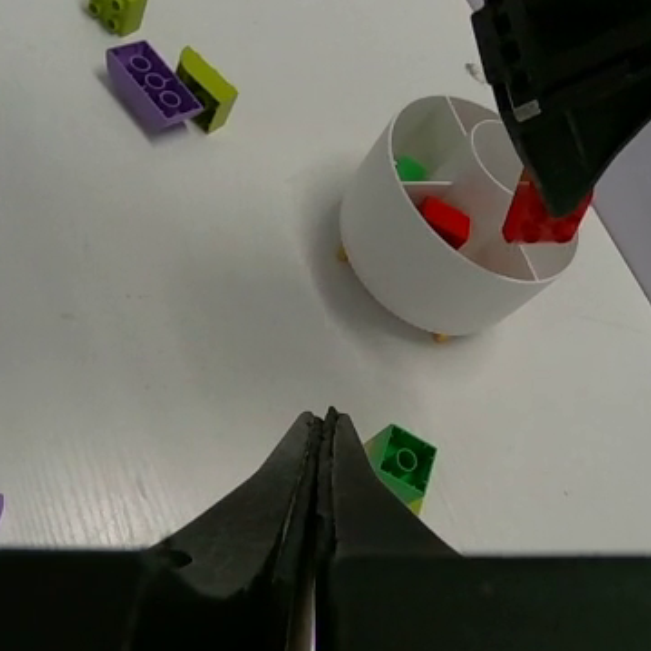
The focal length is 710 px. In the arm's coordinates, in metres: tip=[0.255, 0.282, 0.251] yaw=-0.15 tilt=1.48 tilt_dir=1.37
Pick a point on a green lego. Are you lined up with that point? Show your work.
Green lego: at (118, 0)
Where the gripper would land if it went straight down: (104, 634)
Error right in the picture ≈ -0.076 m
Error up in the picture ≈ 0.392 m
Picture right, in the arm's axes = (cos(yaw), sin(yaw)) = (cos(-0.15), sin(-0.15)) = (0.989, -0.149)
Picture up, in the arm's axes = (-sin(yaw), cos(yaw)) = (0.149, 0.989)
Move = error right × picture right + error up × picture up = -0.076 × (0.989, -0.149) + 0.392 × (0.149, 0.989) = (-0.017, 0.399) m
Goal = tip + move = (0.255, 0.282) + (-0.017, 0.399) = (0.238, 0.681) m
Length of the move = √((-0.017)² + 0.399²) = 0.399 m
Lined up (within 0.02 m)? 0.399 ≥ 0.02, so no
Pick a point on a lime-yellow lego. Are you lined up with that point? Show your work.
Lime-yellow lego: at (202, 78)
Where the gripper would land if it went straight down: (104, 634)
Error right in the picture ≈ -0.013 m (measured in the arm's xy plane; from this camera angle, the point appears right of the landing spot)
Error up in the picture ≈ 0.340 m
Picture right, in the arm's axes = (cos(yaw), sin(yaw)) = (cos(-0.15), sin(-0.15)) = (0.989, -0.149)
Picture up, in the arm's axes = (-sin(yaw), cos(yaw)) = (0.149, 0.989)
Move = error right × picture right + error up × picture up = -0.013 × (0.989, -0.149) + 0.340 × (0.149, 0.989) = (0.038, 0.338) m
Goal = tip + move = (0.255, 0.282) + (0.038, 0.338) = (0.293, 0.620) m
Length of the move = √(0.038² + 0.338²) = 0.340 m
Lined up (within 0.02 m)? 0.340 ≥ 0.02, so no
